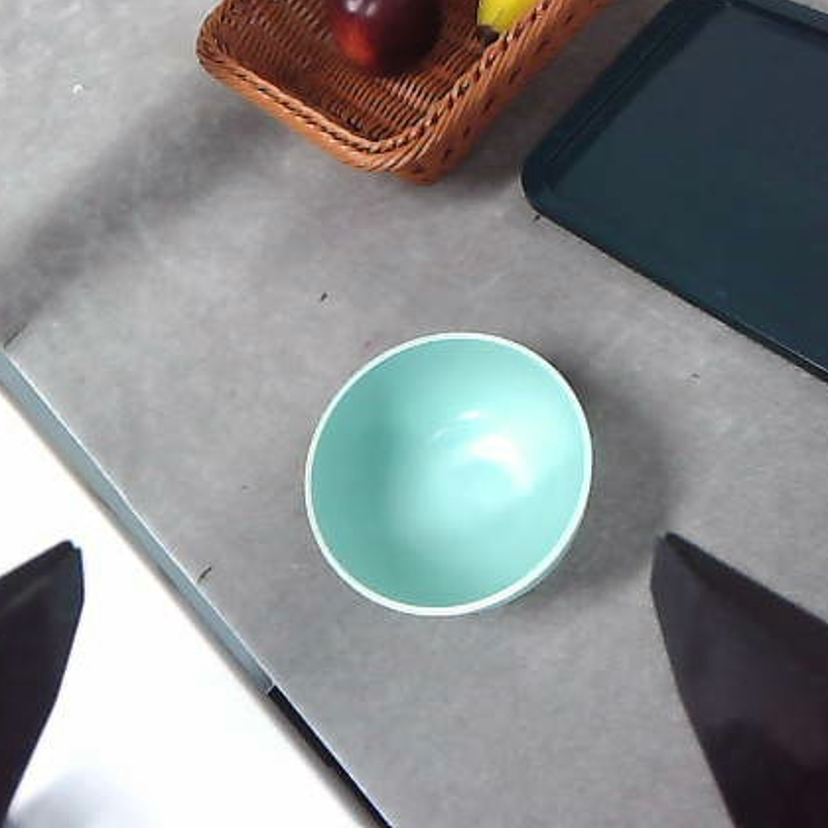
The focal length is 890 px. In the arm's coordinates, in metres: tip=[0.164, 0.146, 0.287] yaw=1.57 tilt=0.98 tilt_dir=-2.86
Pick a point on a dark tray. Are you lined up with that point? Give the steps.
Dark tray: at (797, 178)
Where the gripper would land if lowered vertically: (634, 779)
Gap right in the picture ≈ 0.113 m
Gap up in the picture ≈ 0.247 m
Picture right, in the arm's axes = (cos(yaw), sin(yaw)) = (cos(1.57), sin(1.57)) = (0.001, 1.000)
Picture up, in the arm's axes = (-sin(yaw), cos(yaw)) = (-1.000, 0.001)
Move = gap right × picture right + gap up × picture up = 0.113 × (0.001, 1.000) + 0.247 × (-1.000, 0.001) = (-0.247, 0.113) m
Goal = tip + move = (0.164, 0.146) + (-0.247, 0.113) = (-0.083, 0.259) m
Distance to move = √((-0.247)² + 0.113²) = 0.272 m
Lined up (within 0.02 m)? 0.272 ≥ 0.02, so no
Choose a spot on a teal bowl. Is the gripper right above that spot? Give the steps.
Teal bowl: at (450, 470)
Where the gripper would land if lowered vertically: (634, 779)
Gap right in the picture ≈ -0.061 m
Gap up in the picture ≈ 0.128 m
Picture right, in the arm's axes = (cos(yaw), sin(yaw)) = (cos(1.57), sin(1.57)) = (0.001, 1.000)
Picture up, in the arm's axes = (-sin(yaw), cos(yaw)) = (-1.000, 0.001)
Move = gap right × picture right + gap up × picture up = -0.061 × (0.001, 1.000) + 0.128 × (-1.000, 0.001) = (-0.128, -0.061) m
Goal = tip + move = (0.164, 0.146) + (-0.128, -0.061) = (0.036, 0.085) m
Distance to move = √((-0.128)² + (-0.061)²) = 0.142 m
Lined up (within 0.02 m)? 0.142 ≥ 0.02, so no
